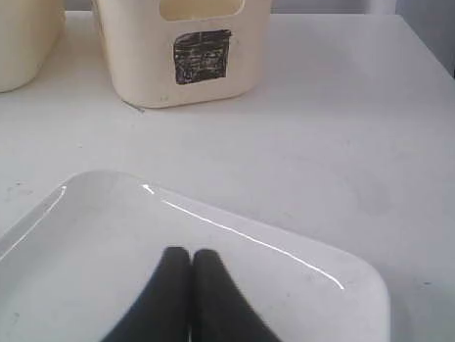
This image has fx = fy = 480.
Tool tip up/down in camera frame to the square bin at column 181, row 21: Up
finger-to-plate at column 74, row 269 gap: 23.8 centimeters
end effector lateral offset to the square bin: 0.6 centimeters left
